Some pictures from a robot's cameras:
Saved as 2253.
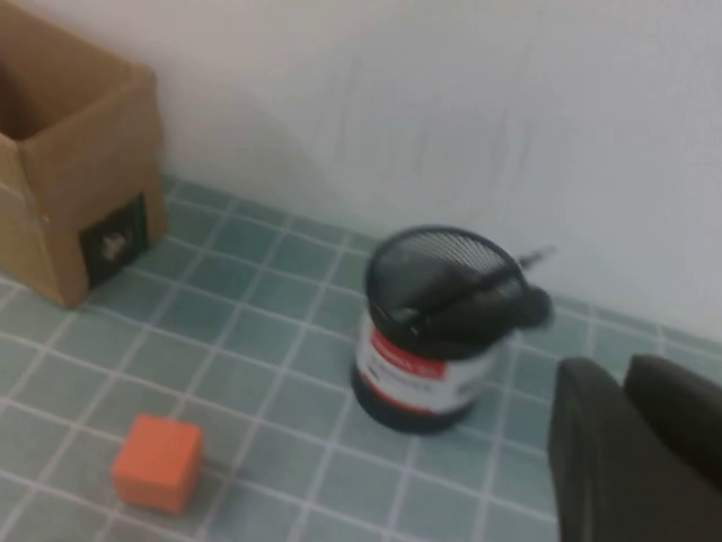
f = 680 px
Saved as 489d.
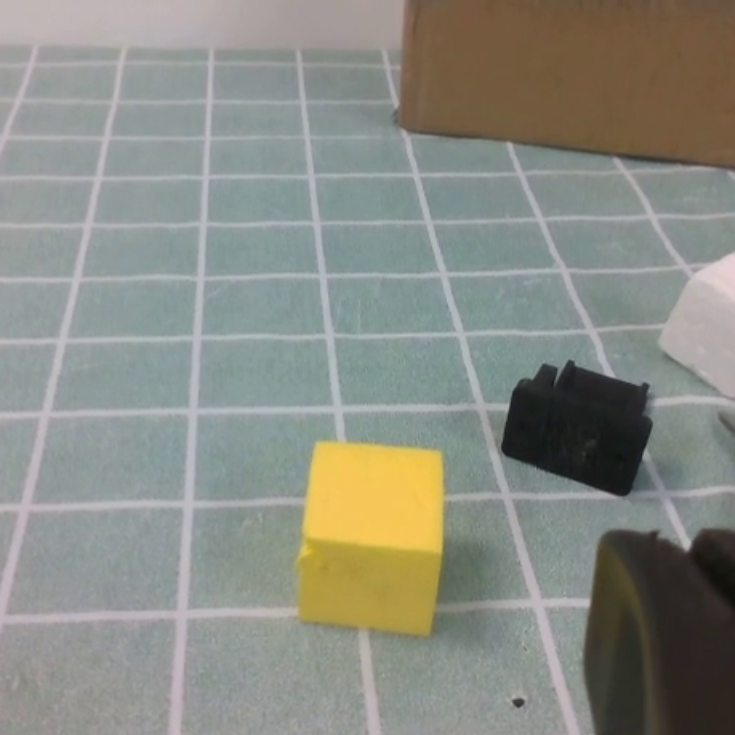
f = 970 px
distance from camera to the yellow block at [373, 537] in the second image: 9.4 in
